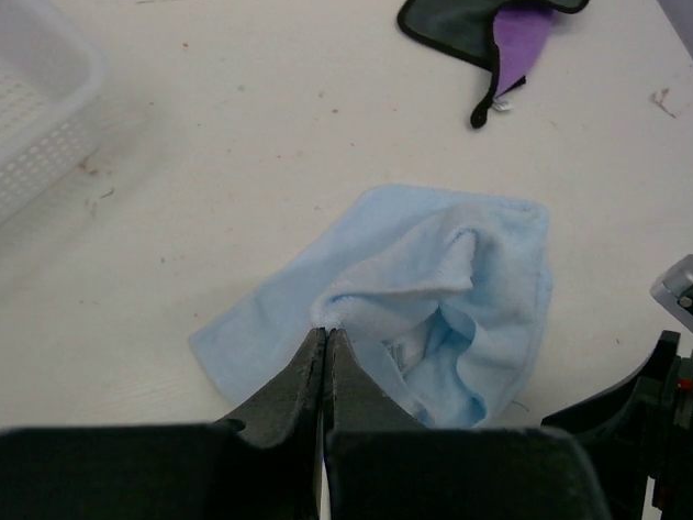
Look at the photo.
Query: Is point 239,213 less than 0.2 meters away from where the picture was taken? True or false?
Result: false
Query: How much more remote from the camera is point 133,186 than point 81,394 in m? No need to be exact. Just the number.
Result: 0.07
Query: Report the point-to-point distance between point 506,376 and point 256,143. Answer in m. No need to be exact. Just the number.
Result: 0.34
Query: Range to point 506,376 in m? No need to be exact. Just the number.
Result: 0.38
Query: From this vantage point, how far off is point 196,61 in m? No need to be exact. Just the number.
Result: 0.49
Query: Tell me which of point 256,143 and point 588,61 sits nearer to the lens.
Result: point 256,143
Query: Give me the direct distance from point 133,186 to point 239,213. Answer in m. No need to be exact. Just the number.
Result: 0.11
